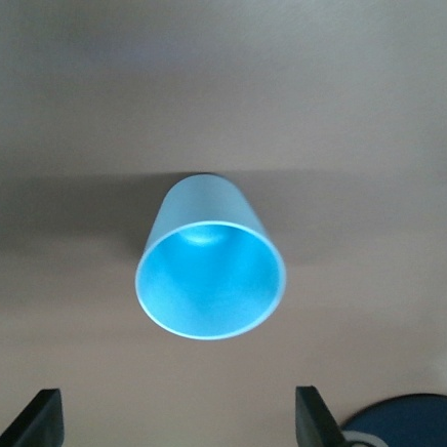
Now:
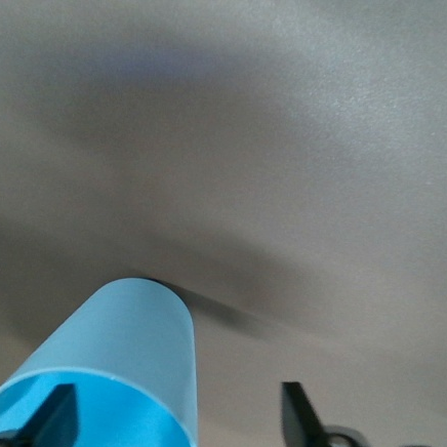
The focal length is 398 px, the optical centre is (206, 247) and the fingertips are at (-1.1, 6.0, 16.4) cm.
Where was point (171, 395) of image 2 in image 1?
[249, 222]
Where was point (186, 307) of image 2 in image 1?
[230, 182]
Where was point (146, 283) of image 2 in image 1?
[197, 176]
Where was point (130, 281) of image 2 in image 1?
[185, 180]
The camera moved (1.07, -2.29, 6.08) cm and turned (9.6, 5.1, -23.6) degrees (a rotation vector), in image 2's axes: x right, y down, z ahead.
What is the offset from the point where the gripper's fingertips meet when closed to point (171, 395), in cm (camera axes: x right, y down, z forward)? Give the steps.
Match in image 1: (249, 222)
Lens distortion: small
Without the rotation = (249, 222) rotated by (-9.6, -5.1, 23.6) degrees = (207, 299)
Disparity in y = 299 - 395 = -96 px
Pixels from centre = 299 - 247 = 52 px
Depth = (focal length · move down - pixels from centre · move ahead) / disparity = (398 · (-2.29) - 52 · 6.08) / (-96) = (-911.42 - 316.16) / (-96) = -1227.58 / (-96) = 12.8 cm
Right of the camera = (x - centre x) · depth / focal length = (171 - 206) · 12.8 / 398 = -1.1 cm
Down from the camera = (y - centre y) · depth / focal length = (395 - 247) · 12.8 / 398 = 4.8 cm
From the fingertips = (right, down, depth) - fingertips = (-1.1, 4.8, 12.8) - (-1.1, 6.0, 16.4) = (0.0, -1.2, -3.6) cm
Between the fingers? maybe
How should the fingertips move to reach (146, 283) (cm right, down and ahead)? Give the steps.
Match in image 1: (197, 176)
Lens distortion: small
Without the rotation = (197, 176) rotated by (-9.6, -5.1, 23.6) degrees = (178, 237)
Disparity in y = 237 - 283 = -46 px
Pixels from centre = 237 - 247 = -10 px
Depth = (focal length · move down - pixels from centre · move ahead) / disparity = (398 · (-2.29) - (-10) · 6.08) / (-46) = (-911.42 - (-60.8)) / (-46) = -850.62 / (-46) = 18.5 cm
Right of the camera = (x - centre x) · depth / focal length = (146 - 206) · 18.5 / 398 = -2.8 cm
Down from the camera = (y - centre y) · depth / focal length = (283 - 247) · 18.5 / 398 = 1.7 cm
From the fingertips = (right, down, depth) - fingertips = (-2.8, 1.7, 18.5) - (-1.1, 6.0, 16.4) = (-1.7, -4.3, 2.1) cm
Between the fingers? no
